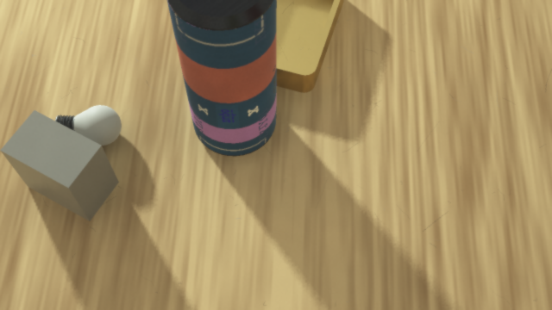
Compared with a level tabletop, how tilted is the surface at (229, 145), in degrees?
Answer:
90
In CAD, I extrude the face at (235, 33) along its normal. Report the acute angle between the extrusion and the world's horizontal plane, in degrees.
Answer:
0
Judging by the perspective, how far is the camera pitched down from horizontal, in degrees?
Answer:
62
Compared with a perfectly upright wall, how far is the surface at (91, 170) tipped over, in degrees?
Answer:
0
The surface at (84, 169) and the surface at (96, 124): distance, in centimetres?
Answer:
5
